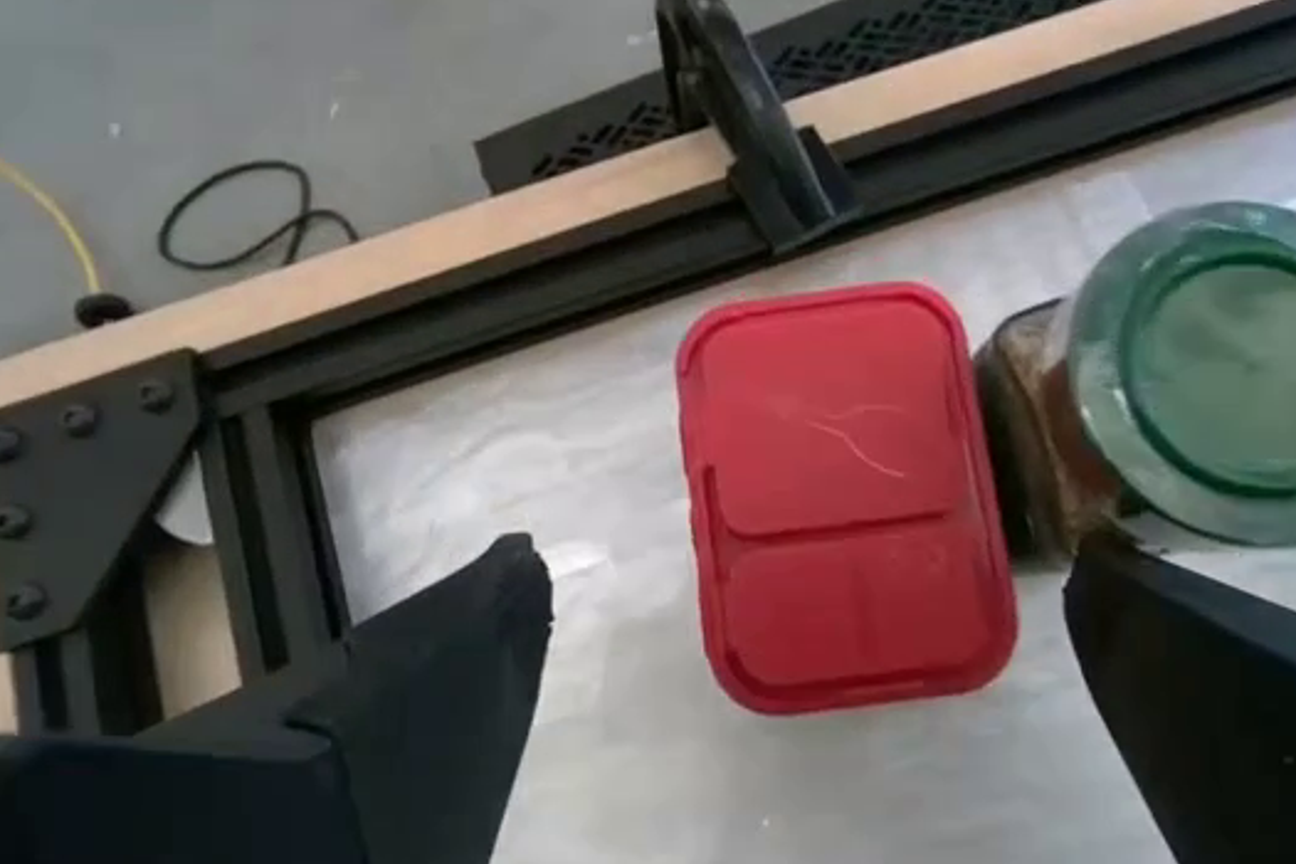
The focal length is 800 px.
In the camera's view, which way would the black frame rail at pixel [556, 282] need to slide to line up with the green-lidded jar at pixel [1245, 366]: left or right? right
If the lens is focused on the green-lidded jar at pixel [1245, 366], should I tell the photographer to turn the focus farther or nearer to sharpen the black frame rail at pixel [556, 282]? farther
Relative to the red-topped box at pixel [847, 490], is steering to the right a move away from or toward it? toward
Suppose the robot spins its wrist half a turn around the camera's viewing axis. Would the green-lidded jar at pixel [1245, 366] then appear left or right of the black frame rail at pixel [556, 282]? left
